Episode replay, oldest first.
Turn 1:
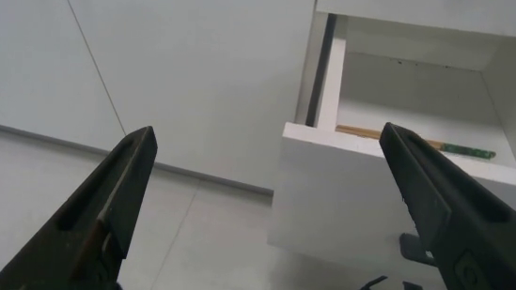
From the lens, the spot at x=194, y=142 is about 69.9 cm away.
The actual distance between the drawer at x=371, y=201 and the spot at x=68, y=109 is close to 71.4 cm.
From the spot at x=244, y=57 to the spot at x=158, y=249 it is 54.4 cm.
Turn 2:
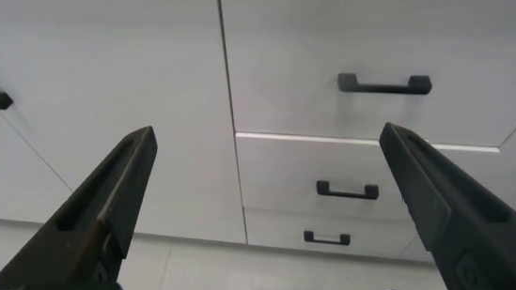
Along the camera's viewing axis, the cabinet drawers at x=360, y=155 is 49.3 cm out.
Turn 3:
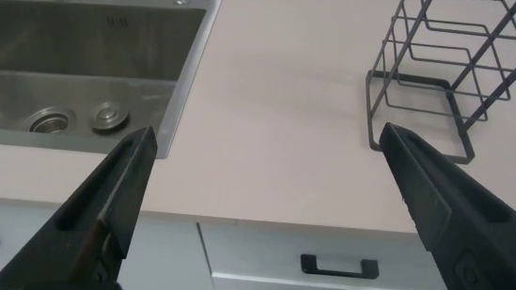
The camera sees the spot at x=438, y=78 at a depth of 51.1 cm.
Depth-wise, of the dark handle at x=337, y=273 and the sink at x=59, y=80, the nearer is the dark handle.
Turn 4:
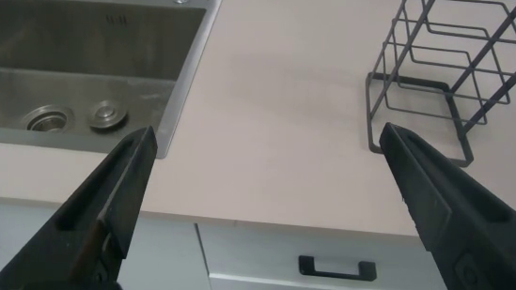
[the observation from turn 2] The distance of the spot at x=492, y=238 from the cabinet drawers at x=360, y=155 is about 43.0 cm.
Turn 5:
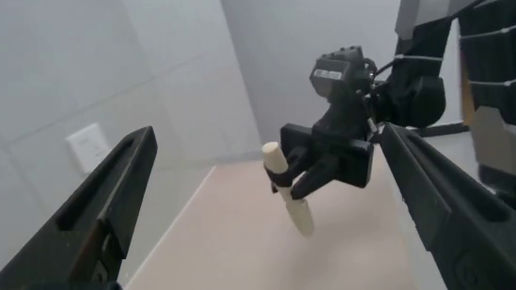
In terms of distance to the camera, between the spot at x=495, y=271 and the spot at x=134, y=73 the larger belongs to the spot at x=134, y=73.
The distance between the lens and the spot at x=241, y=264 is 69.4 cm.
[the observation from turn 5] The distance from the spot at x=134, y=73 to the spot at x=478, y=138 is 77.1 cm.
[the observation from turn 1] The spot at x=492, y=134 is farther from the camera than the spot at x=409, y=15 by 13.3 cm.
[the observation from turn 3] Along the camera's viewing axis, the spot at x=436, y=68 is 52.8 cm out.
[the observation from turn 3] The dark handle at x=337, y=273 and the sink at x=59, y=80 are 75.1 cm apart.
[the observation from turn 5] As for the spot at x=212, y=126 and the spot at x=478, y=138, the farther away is the spot at x=212, y=126.
